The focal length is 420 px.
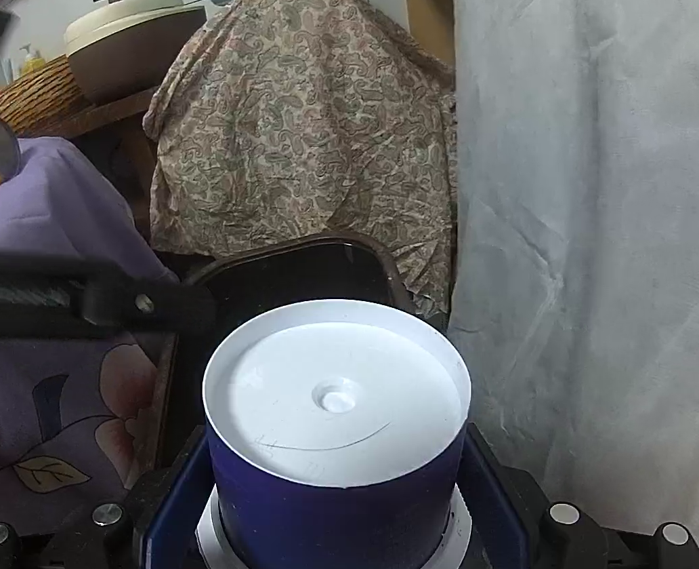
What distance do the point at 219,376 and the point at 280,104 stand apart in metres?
0.647

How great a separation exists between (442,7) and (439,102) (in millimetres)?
447

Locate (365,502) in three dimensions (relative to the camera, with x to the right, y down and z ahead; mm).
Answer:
(3, 41, 71)

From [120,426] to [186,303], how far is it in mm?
201

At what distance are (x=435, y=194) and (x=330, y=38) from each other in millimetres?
335

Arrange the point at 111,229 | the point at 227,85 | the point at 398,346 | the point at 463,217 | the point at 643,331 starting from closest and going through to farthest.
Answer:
the point at 398,346
the point at 643,331
the point at 111,229
the point at 463,217
the point at 227,85

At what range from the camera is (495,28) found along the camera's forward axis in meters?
0.296

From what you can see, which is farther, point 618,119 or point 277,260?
point 277,260

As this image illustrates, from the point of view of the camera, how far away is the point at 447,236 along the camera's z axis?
78.7 centimetres

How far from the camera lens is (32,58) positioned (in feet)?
2.802

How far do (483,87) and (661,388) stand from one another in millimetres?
297

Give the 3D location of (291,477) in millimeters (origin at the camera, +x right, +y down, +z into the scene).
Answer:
(-11, 35, 70)

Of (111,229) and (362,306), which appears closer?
(362,306)

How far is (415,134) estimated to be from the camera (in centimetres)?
69.5

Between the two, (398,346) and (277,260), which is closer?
(398,346)

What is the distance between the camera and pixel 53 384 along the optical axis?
0.209 metres

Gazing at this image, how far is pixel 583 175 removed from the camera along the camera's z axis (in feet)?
0.778

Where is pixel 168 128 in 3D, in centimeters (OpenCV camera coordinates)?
(-32.4, -29.0, 67.1)

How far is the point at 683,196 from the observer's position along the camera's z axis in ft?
0.378

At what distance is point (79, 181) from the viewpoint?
1.048 ft

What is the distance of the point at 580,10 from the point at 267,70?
542 millimetres

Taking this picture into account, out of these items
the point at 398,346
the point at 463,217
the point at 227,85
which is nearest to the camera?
the point at 398,346

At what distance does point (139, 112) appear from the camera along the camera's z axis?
65.6cm
